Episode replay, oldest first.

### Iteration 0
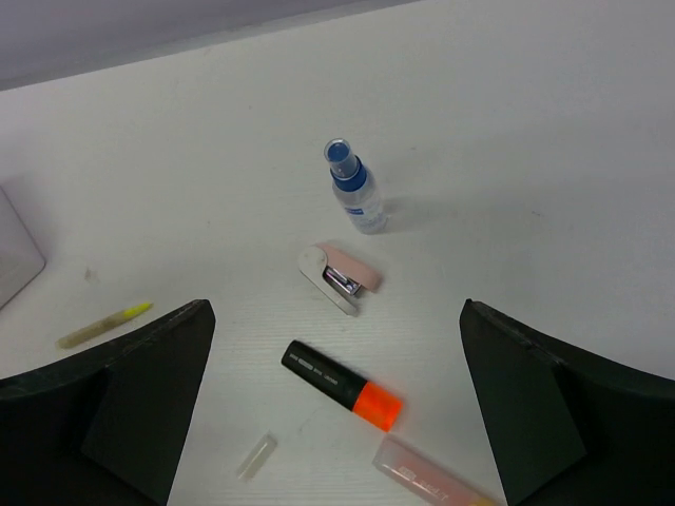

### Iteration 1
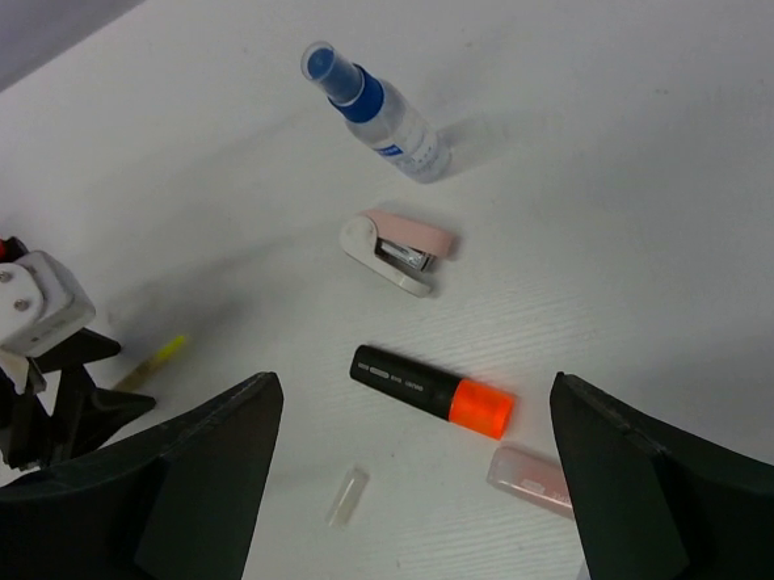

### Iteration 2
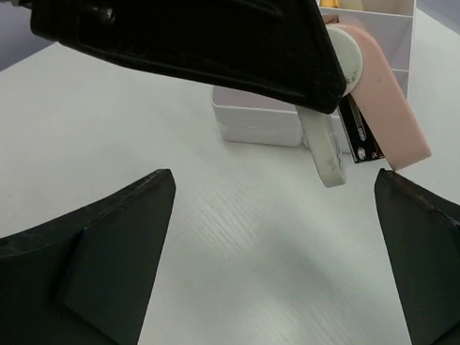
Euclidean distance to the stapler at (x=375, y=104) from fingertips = 4.9 cm
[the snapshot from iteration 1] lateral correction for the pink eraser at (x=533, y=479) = 6.7 cm right
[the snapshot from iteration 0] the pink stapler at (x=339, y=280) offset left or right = 0.3 cm right
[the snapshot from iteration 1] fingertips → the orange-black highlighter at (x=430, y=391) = 16.2 cm
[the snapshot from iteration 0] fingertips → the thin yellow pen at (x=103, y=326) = 35.3 cm
